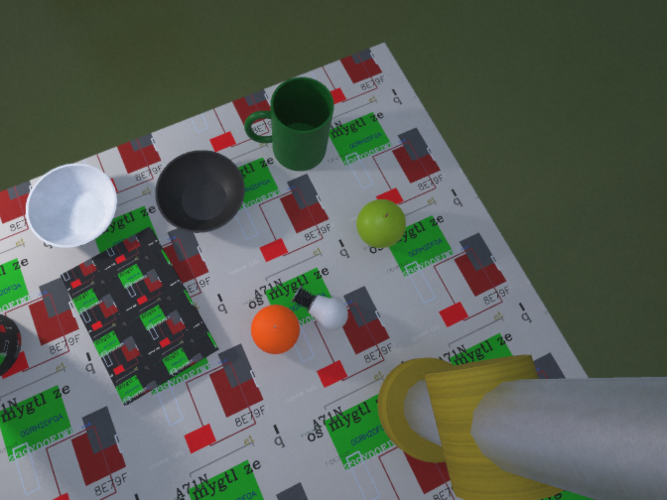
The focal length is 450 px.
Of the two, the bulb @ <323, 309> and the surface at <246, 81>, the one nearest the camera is the bulb @ <323, 309>.
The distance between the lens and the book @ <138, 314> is 0.568 metres.
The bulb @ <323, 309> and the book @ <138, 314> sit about 0.239 metres from each other.
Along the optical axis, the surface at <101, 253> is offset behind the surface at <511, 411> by 0.260 metres.
